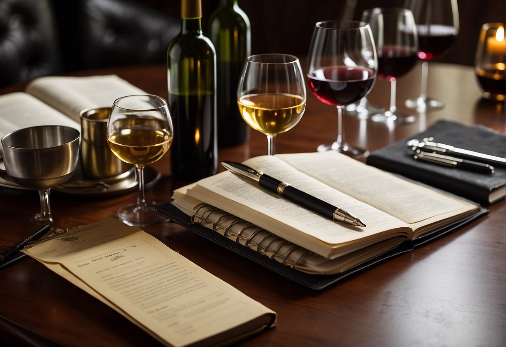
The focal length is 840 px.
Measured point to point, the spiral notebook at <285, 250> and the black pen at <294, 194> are 8.2 centimetres apart.
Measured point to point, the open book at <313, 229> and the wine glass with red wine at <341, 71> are 33.8 centimetres apart.
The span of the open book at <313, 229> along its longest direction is 35.1 centimetres.
